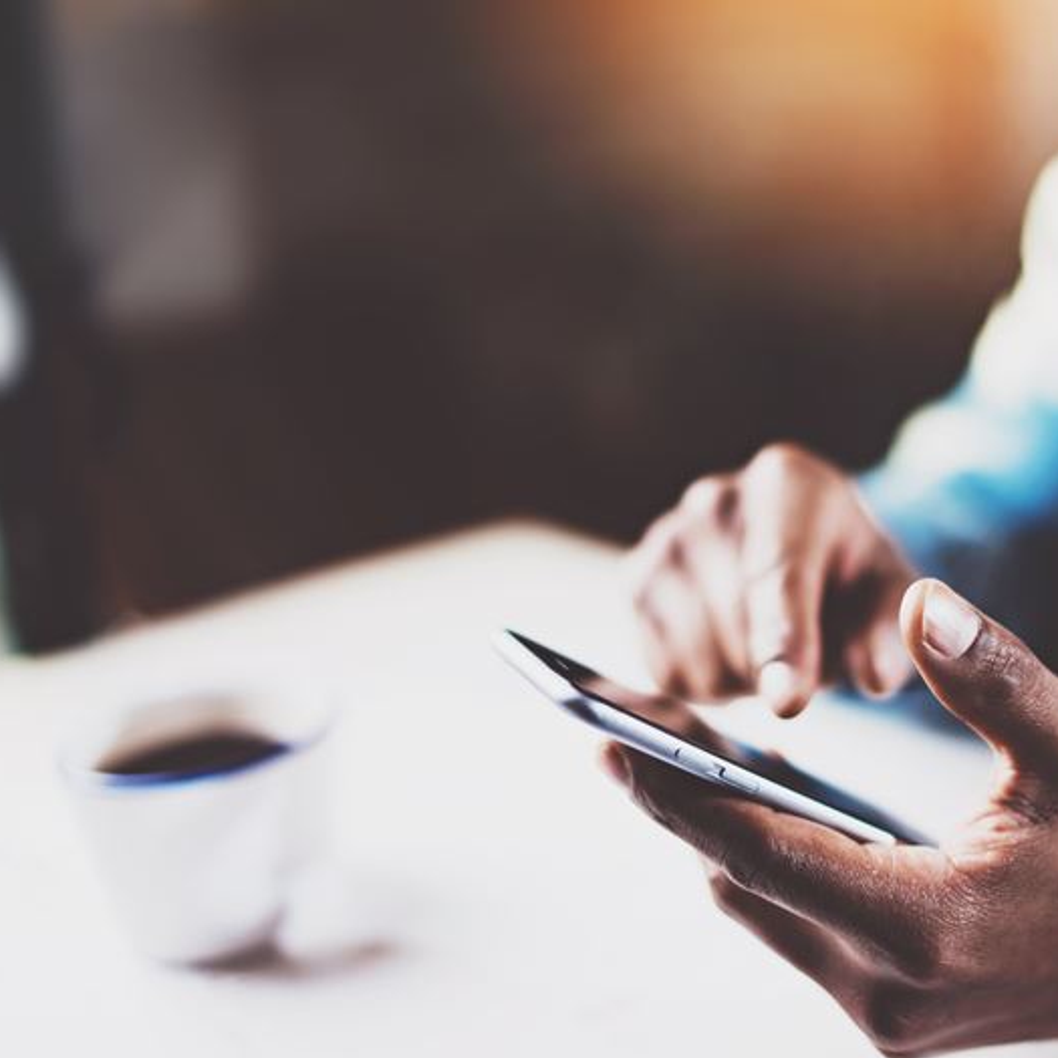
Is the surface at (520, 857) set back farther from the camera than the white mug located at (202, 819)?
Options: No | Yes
Yes
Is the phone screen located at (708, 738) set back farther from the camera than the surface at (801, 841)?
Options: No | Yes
Yes
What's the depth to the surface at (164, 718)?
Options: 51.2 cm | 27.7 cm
51.2 cm
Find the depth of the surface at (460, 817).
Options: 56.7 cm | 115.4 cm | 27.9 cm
56.7 cm
